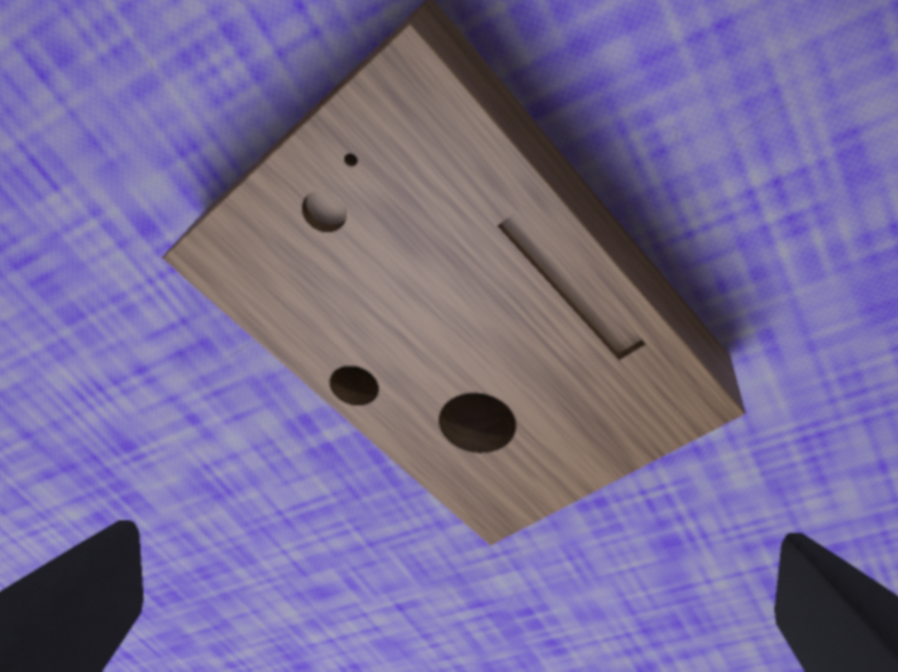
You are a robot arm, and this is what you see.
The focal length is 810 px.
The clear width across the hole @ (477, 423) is 2.8 cm.
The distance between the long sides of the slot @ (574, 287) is 1.1 cm.
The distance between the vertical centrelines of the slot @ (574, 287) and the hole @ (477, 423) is 6.5 cm.
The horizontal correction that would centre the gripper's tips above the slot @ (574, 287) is 2.4 cm.
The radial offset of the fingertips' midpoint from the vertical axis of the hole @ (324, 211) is 5.7 cm.
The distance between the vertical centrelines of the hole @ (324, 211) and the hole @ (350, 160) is 1.9 cm.
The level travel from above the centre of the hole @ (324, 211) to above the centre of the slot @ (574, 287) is 7.9 cm.
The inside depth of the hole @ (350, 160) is 0.6 cm.
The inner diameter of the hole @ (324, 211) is 1.4 cm.
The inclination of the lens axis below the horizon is 55°.
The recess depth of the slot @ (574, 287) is 0.4 cm.
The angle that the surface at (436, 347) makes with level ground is 0°.
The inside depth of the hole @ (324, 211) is 0.5 cm.
